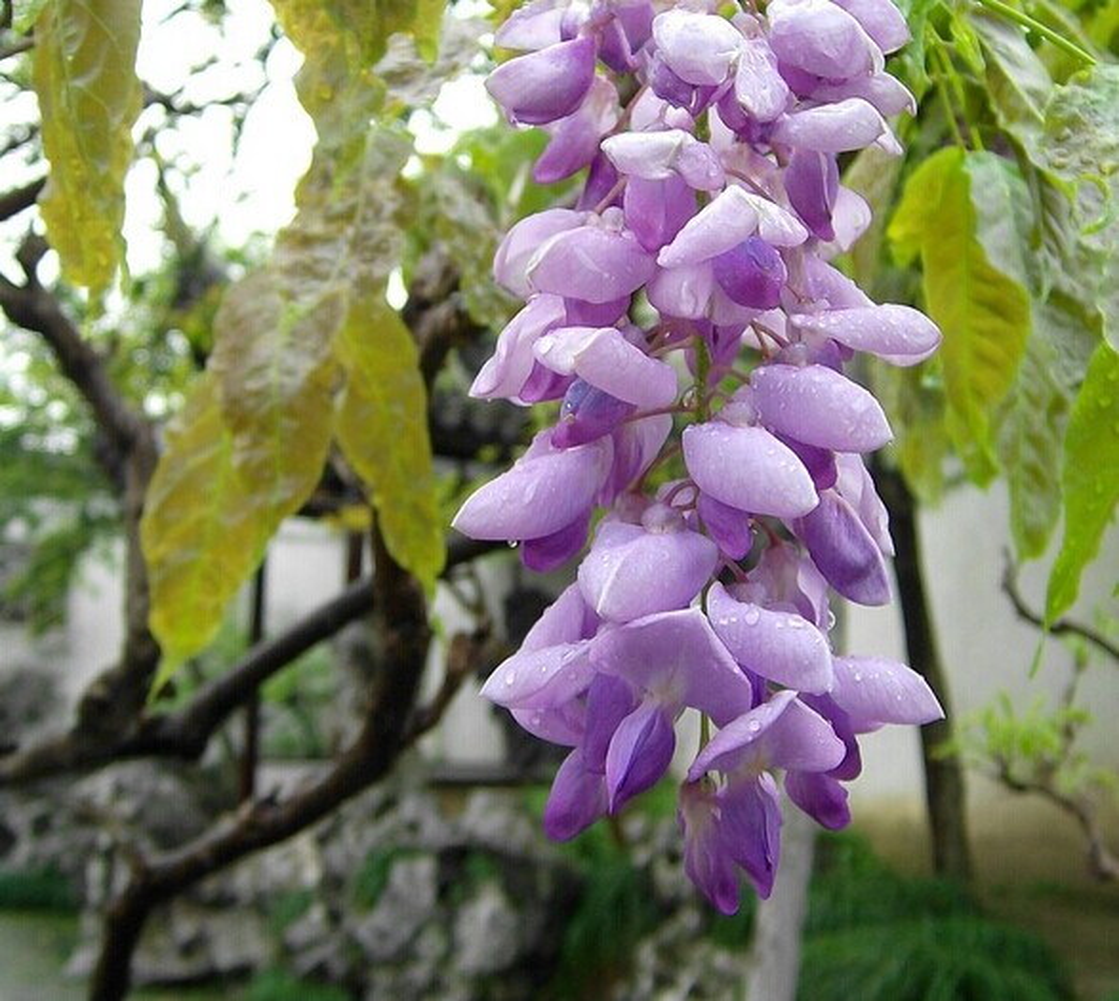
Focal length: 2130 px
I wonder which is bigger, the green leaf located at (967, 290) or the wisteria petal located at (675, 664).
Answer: bigger is the green leaf
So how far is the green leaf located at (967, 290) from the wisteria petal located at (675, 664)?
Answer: It comes to 9.5cm.
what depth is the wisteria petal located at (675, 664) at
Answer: It's about 29.0cm away.
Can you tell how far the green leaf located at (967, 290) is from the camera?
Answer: The green leaf located at (967, 290) sits about 34.7cm away.
